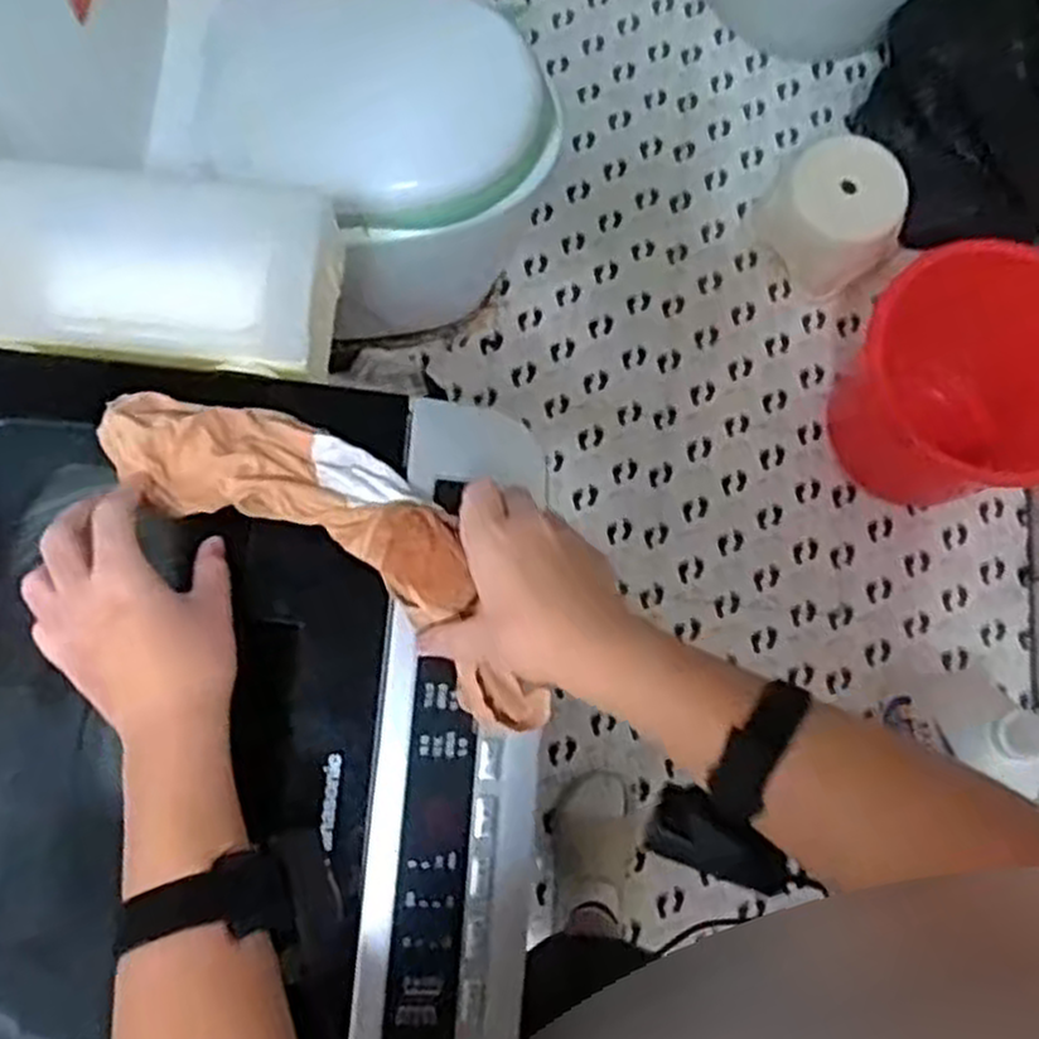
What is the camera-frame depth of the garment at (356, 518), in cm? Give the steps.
Edge pixels: (111, 400), (550, 695)
True size across the view ≈ 32.4 cm
Size in pixels = √((550 − 111)² + (695 − 400)²) = 529 px
Focal length ≈ 920 px
Distance from the camera = focal length × true size / size in pixels = 920 × 32.4 / 529 = 56.3 cm
